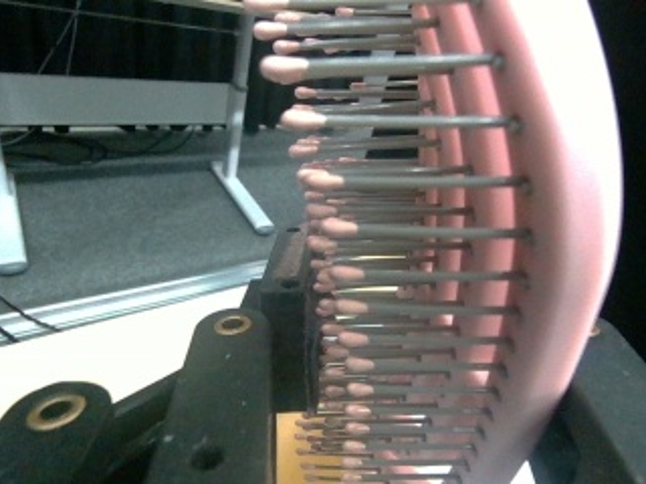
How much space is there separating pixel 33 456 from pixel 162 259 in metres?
1.378

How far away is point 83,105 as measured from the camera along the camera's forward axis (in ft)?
4.585

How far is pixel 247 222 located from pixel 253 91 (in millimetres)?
805

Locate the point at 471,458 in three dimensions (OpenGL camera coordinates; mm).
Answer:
(26, -37, -74)

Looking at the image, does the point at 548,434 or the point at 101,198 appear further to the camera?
the point at 101,198

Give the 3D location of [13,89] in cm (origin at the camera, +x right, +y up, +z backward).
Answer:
(-88.3, 43.6, -127.7)

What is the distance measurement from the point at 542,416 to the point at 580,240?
29mm

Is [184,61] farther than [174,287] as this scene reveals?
Yes

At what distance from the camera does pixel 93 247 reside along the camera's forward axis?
4.361 feet

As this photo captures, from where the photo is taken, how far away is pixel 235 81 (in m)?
1.541

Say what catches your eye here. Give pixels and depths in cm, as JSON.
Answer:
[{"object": "brush", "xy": [519, 202], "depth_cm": 5.4}]

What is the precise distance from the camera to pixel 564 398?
6.2cm

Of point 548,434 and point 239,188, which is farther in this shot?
point 239,188

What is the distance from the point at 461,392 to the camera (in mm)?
69

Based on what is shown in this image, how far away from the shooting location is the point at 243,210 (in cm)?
162.5

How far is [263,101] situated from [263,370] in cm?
221.3

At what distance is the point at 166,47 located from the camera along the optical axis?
163.0 cm

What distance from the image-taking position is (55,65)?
1.473 m
